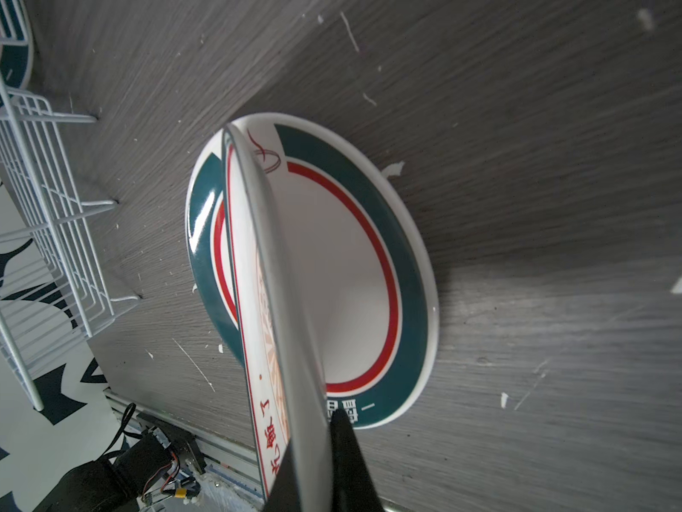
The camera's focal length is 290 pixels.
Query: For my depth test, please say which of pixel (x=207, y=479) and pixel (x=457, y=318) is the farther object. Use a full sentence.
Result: Given pixel (x=207, y=479) and pixel (x=457, y=318), the farther one from the lens is pixel (x=207, y=479).
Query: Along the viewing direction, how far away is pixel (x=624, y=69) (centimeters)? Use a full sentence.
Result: The z-distance from the camera to pixel (x=624, y=69) is 8.7 cm.
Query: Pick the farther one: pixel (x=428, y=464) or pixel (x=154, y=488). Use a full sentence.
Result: Between pixel (x=428, y=464) and pixel (x=154, y=488), the one lying at greater depth is pixel (x=154, y=488).
